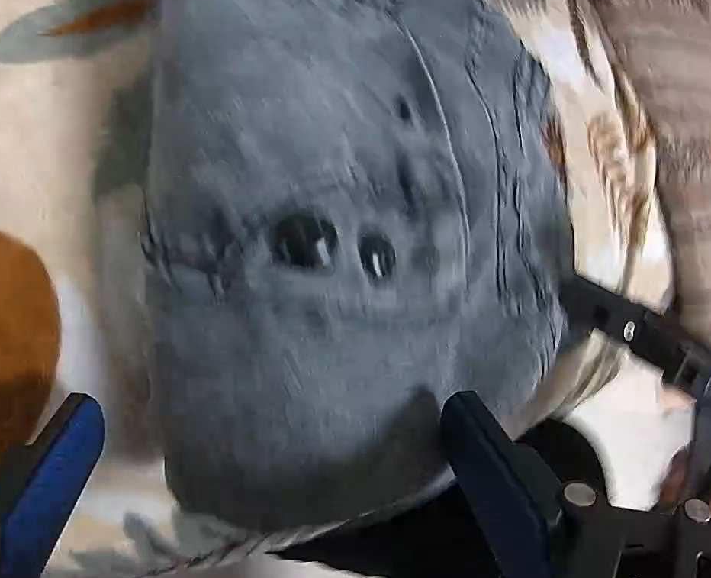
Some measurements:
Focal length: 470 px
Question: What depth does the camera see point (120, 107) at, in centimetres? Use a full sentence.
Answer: Looking through the camera, point (120, 107) is about 13.5 centimetres away.

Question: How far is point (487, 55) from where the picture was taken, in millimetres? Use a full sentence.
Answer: Point (487, 55) sits 177 millimetres from the camera.

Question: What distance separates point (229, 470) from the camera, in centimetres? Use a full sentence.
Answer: Point (229, 470) has a depth from the camera of 9.6 centimetres.

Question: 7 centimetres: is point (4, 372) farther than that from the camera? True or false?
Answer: True

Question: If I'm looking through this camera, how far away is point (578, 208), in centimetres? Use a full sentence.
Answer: From where the picture was taken, point (578, 208) is about 33.0 centimetres away.

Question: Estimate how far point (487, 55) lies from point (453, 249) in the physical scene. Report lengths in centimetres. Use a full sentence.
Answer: The Euclidean distance from point (453, 249) to point (487, 55) measures 10.4 centimetres.

